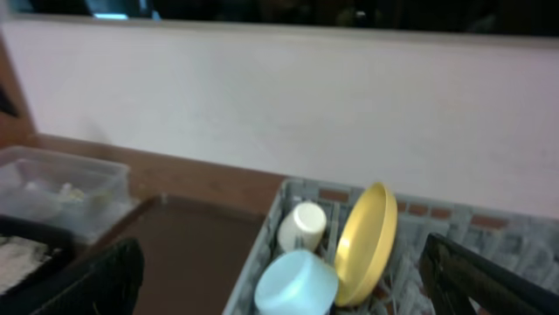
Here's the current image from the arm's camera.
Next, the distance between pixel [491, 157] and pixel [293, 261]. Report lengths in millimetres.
541 millimetres.

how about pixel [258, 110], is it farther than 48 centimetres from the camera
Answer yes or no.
Yes.

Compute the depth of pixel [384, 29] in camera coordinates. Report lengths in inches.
24.0 inches.

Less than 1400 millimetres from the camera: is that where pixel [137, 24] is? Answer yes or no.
Yes.

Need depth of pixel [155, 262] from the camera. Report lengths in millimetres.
497 millimetres.

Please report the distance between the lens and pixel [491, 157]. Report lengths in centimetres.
63.2 centimetres.

